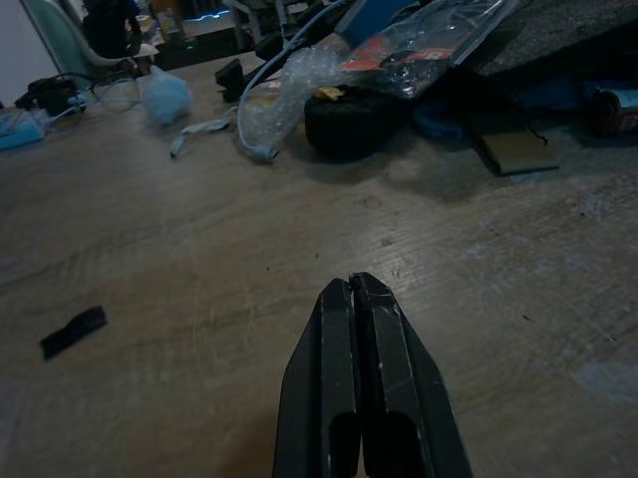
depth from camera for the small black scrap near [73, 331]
23.0 centimetres
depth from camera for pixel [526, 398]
15.8 centimetres
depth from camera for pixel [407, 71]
30.4 centimetres
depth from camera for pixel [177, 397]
18.6 centimetres
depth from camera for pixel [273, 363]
19.1 centimetres
